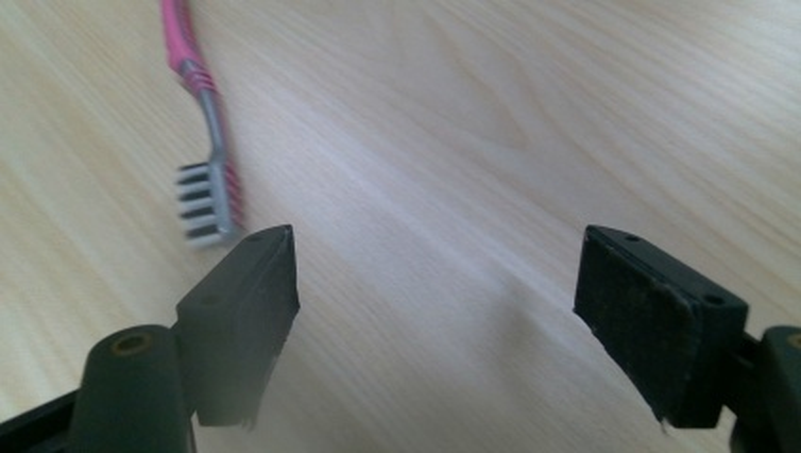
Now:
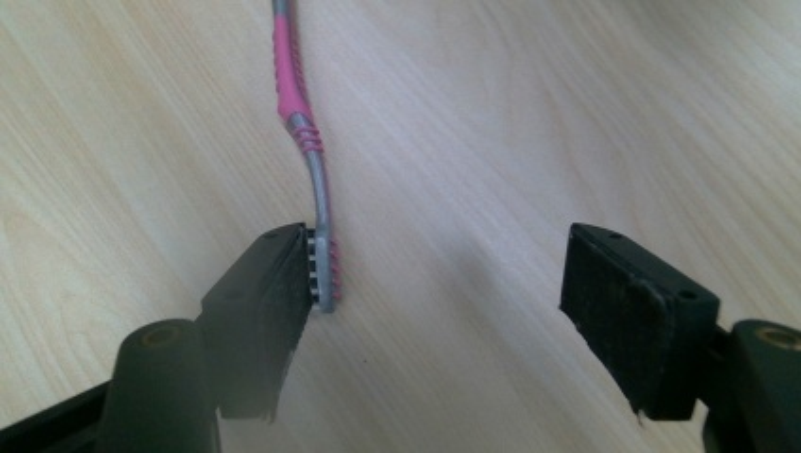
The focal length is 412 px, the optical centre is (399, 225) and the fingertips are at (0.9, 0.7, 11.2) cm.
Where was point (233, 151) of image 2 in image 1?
[130, 115]
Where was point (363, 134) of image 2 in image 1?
[257, 76]
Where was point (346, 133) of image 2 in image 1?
[239, 77]
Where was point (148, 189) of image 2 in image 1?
[41, 162]
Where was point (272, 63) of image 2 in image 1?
[161, 24]
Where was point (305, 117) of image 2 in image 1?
[194, 63]
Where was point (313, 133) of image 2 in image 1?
[205, 75]
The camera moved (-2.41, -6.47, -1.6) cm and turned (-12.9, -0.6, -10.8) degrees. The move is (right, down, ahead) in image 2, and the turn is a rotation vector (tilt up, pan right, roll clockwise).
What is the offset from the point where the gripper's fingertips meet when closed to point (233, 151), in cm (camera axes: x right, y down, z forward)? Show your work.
Same point in image 1: (130, 115)
Lens distortion: small
With the camera's turn undone = (130, 115) rotated by (12.9, 0.6, 10.8) degrees = (145, -47)
Shift in y = -47 - 151 = -198 px
Pixels from centre = -47 - 225 = -272 px
Depth = (focal length × move down - pixels from centre × move ahead) / shift = (412 × (-6.47) - (-272) × (-1.6)) / (-198) = (-2665.64 - 435.2) / (-198) = -3100.84 / (-198) = 15.7 cm
Right of the camera = (x - centre x) × depth / focal length = (233 - 399) × 15.7 / 412 = -6.3 cm
Down from the camera = (y - centre y) × depth / focal length = (151 - 225) × 15.7 / 412 = -2.8 cm
From the fingertips = (right, down, depth) - fingertips = (-6.3, -2.8, 15.7) - (0.9, 0.7, 11.2) = (-7.2, -3.5, 4.5) cm
Between the fingers? no
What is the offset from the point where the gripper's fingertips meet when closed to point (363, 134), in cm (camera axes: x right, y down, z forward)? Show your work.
Same point in image 1: (257, 76)
Lens distortion: small
With the camera's turn undone = (257, 76) rotated by (12.9, 0.6, 10.8) degrees = (288, -67)
Shift in y = -67 - 134 = -201 px
Pixels from centre = -67 - 225 = -292 px
Depth = (focal length × move down - pixels from centre × move ahead) / shift = (412 × (-6.47) - (-292) × (-1.6)) / (-201) = (-2665.64 - 467.2) / (-201) = -3132.84 / (-201) = 15.6 cm
Right of the camera = (x - centre x) × depth / focal length = (363 - 399) × 15.6 / 412 = -1.4 cm
Down from the camera = (y - centre y) × depth / focal length = (134 - 225) × 15.6 / 412 = -3.4 cm
From the fingertips = (right, down, depth) - fingertips = (-1.4, -3.4, 15.6) - (0.9, 0.7, 11.2) = (-2.3, -4.1, 4.4) cm
Between the fingers? no
